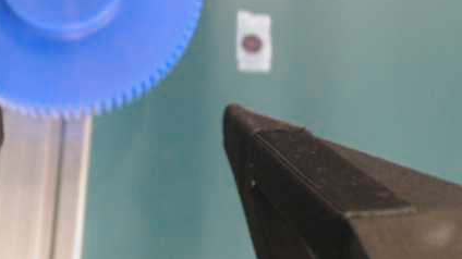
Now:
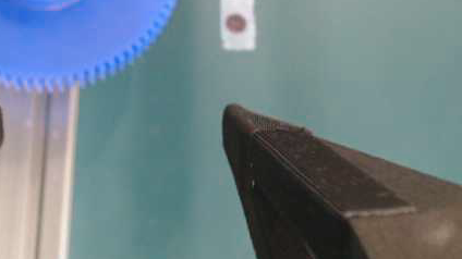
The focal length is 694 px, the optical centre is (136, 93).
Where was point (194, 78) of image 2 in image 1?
[209, 100]
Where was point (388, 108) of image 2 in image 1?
[402, 133]
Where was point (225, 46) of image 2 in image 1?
[240, 67]
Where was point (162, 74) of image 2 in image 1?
[177, 95]
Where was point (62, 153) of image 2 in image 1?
[77, 175]
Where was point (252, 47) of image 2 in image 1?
[267, 67]
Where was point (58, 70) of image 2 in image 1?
[75, 100]
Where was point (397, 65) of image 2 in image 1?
[412, 90]
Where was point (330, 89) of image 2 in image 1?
[345, 114]
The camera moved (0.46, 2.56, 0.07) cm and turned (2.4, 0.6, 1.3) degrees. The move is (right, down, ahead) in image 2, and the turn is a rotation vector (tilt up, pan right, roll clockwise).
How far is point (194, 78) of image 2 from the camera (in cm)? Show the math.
Match in image 1: (209, 100)
Lens distortion: small
Corrected for the turn = (209, 100) rotated by (-2.4, -0.6, -1.3) degrees = (202, 128)
Parallax in y = 128 − 78 = 50 px
Pixels from centre = 128 − 93 = 35 px
Depth = (focal length × move down − pixels from centre × move ahead) ÷ parallax = (694 × 2.56 − 35 × 0.07) ÷ 50 = (1776.64 − 2.45) ÷ 50 = 1774.19 ÷ 50 = 35.5 cm
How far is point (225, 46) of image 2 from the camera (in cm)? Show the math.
Match in image 1: (240, 67)
Lens distortion: small
Corrected for the turn = (240, 67) rotated by (-2.4, -0.6, -1.3) degrees = (232, 94)
Parallax in y = 94 − 46 = 48 px
Pixels from centre = 94 − 93 = 1 px
Depth = (focal length × move down − pixels from centre × move ahead) ÷ parallax = (694 × 2.56 − 1 × 0.07) ÷ 48 = (1776.64 − 0.07) ÷ 48 = 1776.57 ÷ 48 = 37.0 cm
